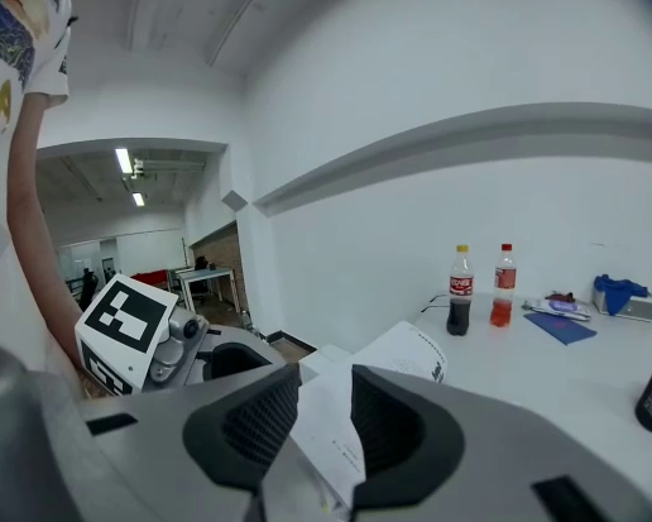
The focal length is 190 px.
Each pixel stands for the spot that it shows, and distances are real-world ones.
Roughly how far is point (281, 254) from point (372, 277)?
1.023 m

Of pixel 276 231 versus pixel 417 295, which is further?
pixel 276 231

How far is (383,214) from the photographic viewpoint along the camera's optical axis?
1.055 metres

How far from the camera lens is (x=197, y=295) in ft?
13.400

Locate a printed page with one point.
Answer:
[413, 353]

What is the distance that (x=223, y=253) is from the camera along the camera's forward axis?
328.9 centimetres

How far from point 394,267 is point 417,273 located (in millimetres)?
135

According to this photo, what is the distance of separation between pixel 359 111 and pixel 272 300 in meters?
1.824

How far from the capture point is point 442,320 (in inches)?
21.95

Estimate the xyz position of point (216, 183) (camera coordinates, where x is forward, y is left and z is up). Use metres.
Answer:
(2.748, 1.770, 1.278)

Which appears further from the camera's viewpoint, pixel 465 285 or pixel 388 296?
pixel 388 296

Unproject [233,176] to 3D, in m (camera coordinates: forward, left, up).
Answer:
(1.705, 0.916, 0.853)

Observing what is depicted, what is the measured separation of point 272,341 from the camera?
199.6 centimetres

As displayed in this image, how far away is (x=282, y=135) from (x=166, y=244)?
6.114 metres

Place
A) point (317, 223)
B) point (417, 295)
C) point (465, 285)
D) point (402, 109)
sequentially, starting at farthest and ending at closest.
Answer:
point (317, 223)
point (417, 295)
point (402, 109)
point (465, 285)

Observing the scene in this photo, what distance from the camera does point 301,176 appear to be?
1280mm

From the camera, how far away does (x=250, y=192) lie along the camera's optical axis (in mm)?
1823

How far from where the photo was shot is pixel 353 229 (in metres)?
1.215
